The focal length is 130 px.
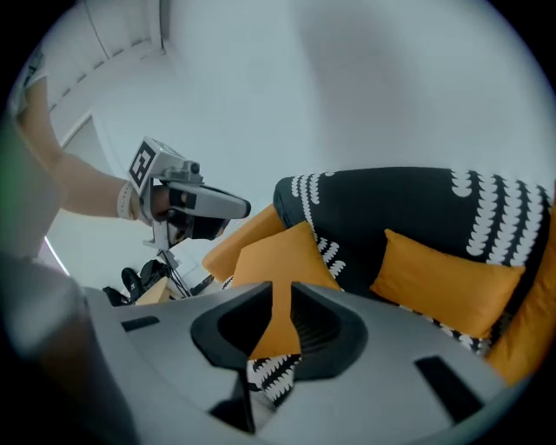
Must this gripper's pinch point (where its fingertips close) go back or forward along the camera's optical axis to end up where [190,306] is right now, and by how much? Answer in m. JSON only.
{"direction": "back", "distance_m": 0.049}

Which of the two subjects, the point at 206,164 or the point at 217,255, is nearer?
the point at 217,255

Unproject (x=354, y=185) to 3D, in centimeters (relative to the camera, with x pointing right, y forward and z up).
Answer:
(22.7, 36.9, 10.9)

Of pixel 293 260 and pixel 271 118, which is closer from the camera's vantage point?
pixel 293 260

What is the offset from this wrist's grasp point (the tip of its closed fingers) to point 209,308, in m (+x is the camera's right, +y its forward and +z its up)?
(-0.033, -0.046, 0.004)

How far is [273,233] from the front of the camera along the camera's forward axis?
77.1 centimetres

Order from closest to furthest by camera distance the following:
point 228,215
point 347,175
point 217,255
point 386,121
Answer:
point 228,215, point 386,121, point 347,175, point 217,255

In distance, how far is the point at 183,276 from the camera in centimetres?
117.9

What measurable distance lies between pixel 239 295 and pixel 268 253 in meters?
0.429

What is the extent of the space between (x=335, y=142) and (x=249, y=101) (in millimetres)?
504

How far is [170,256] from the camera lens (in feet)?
3.609

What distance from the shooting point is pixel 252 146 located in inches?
30.53

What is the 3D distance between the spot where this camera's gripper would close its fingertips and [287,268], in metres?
0.297

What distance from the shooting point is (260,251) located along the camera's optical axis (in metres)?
0.537

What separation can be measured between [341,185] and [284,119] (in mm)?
369

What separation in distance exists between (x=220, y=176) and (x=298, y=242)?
107.3 cm

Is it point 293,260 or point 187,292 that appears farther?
point 187,292

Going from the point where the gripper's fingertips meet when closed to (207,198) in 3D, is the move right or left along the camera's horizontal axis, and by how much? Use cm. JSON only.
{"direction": "left", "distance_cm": 7.2}

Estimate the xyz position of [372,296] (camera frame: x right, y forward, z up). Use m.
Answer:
(0.267, 0.309, -0.223)

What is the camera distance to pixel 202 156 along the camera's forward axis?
41.65 inches

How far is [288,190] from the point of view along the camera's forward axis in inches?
26.55

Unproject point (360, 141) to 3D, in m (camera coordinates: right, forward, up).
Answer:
(0.238, 0.323, 0.238)

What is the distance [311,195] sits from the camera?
1.755ft

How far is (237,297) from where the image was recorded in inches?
3.02

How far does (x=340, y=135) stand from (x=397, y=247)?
36.5cm

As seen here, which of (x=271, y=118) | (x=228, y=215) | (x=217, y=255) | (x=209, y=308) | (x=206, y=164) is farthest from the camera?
(x=206, y=164)

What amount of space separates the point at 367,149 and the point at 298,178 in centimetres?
32.5
